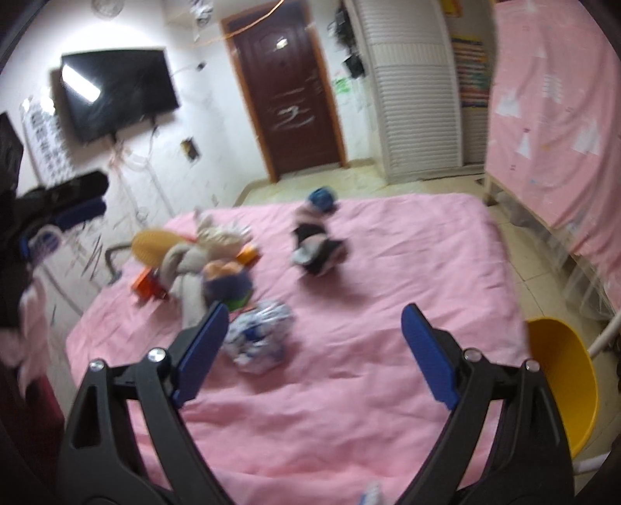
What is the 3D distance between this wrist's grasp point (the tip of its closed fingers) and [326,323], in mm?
60

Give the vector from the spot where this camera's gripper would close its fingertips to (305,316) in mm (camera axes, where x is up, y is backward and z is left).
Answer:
(-23, -66, 9)

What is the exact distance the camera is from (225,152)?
7.316 feet

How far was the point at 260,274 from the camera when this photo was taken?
0.253 meters

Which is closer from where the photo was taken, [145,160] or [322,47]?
[145,160]

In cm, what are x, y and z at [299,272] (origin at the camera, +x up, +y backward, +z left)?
(-2.8, -24.0, 1.6)

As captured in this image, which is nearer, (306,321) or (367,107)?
(306,321)

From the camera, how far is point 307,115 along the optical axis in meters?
2.243

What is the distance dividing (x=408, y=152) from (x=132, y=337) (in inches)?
82.93

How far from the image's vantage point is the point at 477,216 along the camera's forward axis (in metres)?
0.222

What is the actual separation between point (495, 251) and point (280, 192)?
2363 millimetres

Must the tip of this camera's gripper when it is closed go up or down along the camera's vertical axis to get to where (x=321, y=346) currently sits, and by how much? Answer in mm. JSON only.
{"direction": "down", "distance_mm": 35}

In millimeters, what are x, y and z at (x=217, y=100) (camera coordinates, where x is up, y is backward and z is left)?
(1543, -2072, 1040)

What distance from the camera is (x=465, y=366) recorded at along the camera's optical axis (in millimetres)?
61

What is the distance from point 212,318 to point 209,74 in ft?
9.120

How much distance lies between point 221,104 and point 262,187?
108.4 cm

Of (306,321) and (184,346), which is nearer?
(184,346)

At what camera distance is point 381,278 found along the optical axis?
20.6 centimetres

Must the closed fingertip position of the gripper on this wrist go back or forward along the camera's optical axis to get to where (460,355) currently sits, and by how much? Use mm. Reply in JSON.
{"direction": "back", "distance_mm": 62}

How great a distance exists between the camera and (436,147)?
69.31 inches

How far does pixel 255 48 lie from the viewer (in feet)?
5.847

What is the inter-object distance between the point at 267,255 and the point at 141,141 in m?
1.431

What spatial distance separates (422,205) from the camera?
0.274m

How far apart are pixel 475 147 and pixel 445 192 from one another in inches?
26.19

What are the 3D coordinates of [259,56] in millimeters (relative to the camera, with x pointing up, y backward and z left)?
(1928, -1846, 566)

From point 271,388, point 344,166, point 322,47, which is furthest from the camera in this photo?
point 344,166

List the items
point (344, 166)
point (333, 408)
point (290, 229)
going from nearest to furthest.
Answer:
point (333, 408)
point (290, 229)
point (344, 166)
